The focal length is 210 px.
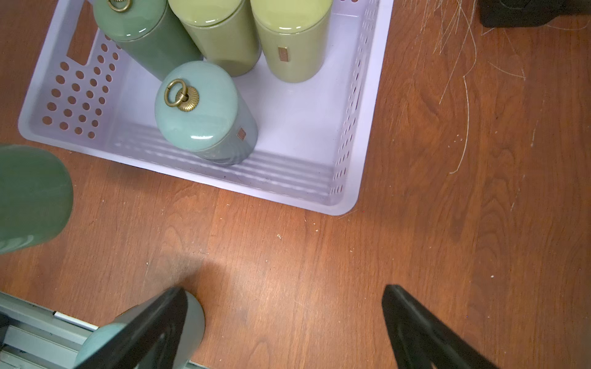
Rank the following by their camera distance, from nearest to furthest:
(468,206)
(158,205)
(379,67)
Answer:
(379,67) → (468,206) → (158,205)

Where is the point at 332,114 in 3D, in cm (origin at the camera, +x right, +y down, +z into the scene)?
(5.7, -7.8, 25.9)

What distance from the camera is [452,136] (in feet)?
0.80

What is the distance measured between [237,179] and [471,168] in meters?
0.28

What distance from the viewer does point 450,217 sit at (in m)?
0.23

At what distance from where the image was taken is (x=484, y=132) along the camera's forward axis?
241mm

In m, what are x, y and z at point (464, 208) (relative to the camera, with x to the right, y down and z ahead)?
(0.201, 0.028, 0.235)

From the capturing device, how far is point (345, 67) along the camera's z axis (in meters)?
0.26

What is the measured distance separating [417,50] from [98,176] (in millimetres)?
445

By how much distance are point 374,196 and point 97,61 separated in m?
0.37

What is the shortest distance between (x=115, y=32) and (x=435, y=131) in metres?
0.36

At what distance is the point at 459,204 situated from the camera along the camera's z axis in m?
0.24

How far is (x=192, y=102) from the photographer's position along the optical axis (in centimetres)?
17.4

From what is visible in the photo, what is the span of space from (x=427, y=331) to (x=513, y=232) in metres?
0.26

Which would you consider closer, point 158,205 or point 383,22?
point 383,22

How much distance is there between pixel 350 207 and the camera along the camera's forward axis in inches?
6.56

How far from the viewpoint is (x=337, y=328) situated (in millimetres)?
236

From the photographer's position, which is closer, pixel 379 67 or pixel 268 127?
pixel 379 67

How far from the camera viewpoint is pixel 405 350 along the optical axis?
2.98 inches

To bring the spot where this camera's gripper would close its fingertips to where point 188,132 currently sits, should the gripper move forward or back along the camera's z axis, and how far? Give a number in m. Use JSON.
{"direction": "forward", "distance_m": 0.082}

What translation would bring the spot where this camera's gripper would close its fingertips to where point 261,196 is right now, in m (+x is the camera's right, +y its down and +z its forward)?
(-0.022, -0.039, 0.080)

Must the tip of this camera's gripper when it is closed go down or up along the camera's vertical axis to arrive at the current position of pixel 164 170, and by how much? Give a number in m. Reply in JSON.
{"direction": "up", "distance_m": 0.061}

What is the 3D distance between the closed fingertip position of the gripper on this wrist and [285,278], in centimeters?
16.1

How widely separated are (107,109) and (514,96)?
0.51m

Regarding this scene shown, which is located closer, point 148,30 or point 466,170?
point 148,30

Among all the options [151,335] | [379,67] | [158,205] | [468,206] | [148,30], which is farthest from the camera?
[158,205]

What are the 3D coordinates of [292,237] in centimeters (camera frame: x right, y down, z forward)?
(0.6, 6.3, 25.0)
